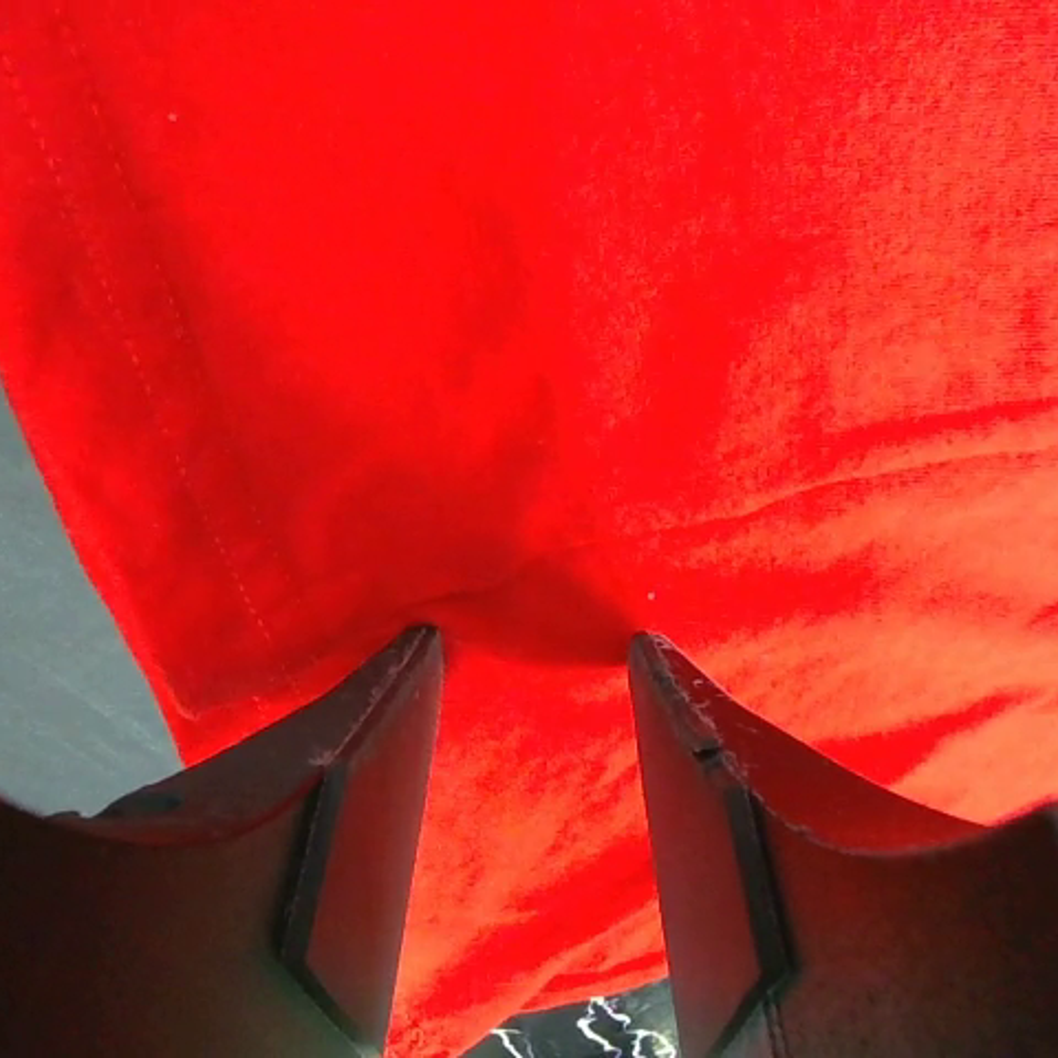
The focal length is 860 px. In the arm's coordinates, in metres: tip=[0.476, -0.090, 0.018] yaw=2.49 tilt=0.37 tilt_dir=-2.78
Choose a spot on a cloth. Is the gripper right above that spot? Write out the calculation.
Cloth: at (794, 336)
Where the gripper would land: (528, 644)
Error right in the picture ≈ 0.040 m
Error up in the picture ≈ 0.053 m
Picture right, in the arm's axes = (cos(yaw), sin(yaw)) = (cos(2.49), sin(2.49)) = (-0.795, 0.606)
Picture up, in the arm's axes = (-sin(yaw), cos(yaw)) = (-0.606, -0.795)
Move = error right · picture right + error up · picture up = 0.040 · (-0.795, 0.606) + 0.053 · (-0.606, -0.795) = (-0.064, -0.018) m
Goal = tip + move = (0.476, -0.090) + (-0.064, -0.018) = (0.412, -0.108) m
Length of the move = √((-0.064)² + (-0.018)²) = 0.066 m
Lined up (within 0.02 m)? 0.066 ≥ 0.02, so no
